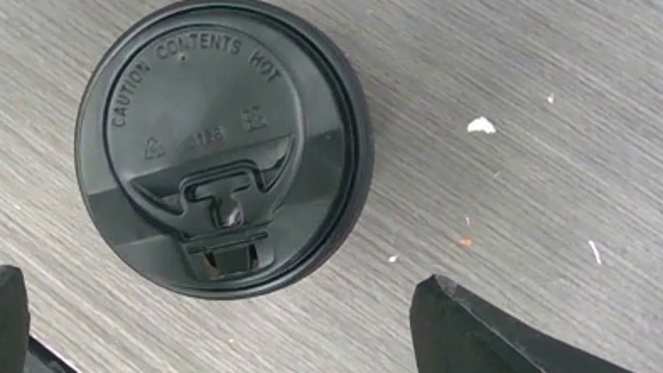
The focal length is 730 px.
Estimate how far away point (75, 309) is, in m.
0.33
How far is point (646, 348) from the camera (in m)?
0.28
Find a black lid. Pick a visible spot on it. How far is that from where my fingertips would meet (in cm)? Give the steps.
Where the fingertips would meet: pixel (217, 288), depth ≈ 14.9 cm
Black lid: pixel (223, 122), depth ≈ 20.2 cm
Ahead = object depth - fingertip depth = 20.2 - 14.9 = 5.3 cm
Right of the fingertips ≈ 0.1 cm
Down from the fingertips ≈ -3.9 cm
Distance = sqrt(ahead^2 + right^2 + down^2) = sqrt(5.3^2 + 0.1^2 + (-3.9)^2) = 6.6 cm
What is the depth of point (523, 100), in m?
0.28
